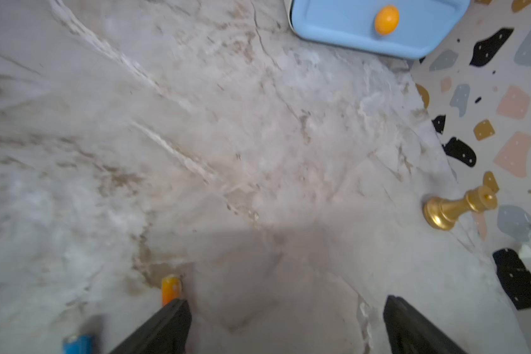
Before approaching the blue battery, the arm must first move 3.7 inches to the left and 0.6 inches down.
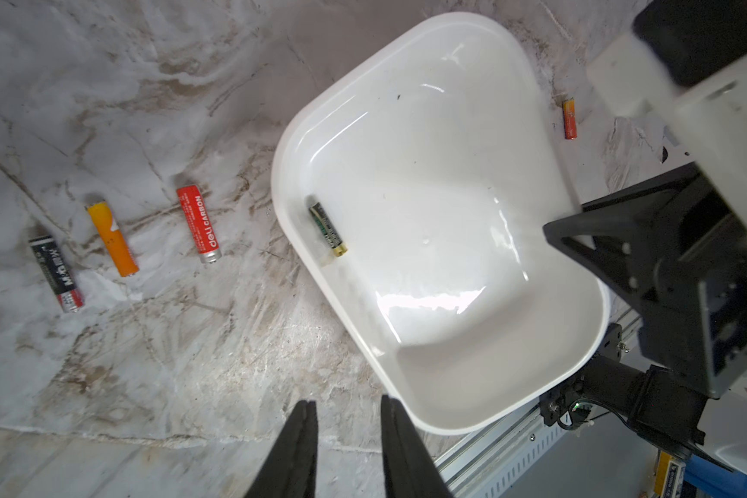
Before approaching the red battery at (198, 223), the arm must first move 3.9 inches to the left and 0.6 inches up.
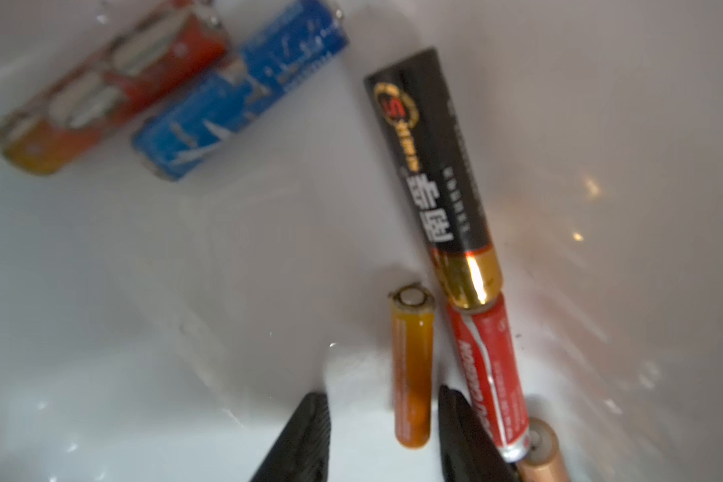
Before approaching the box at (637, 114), the arm must first move 2.2 inches to the right and 2.9 inches up.
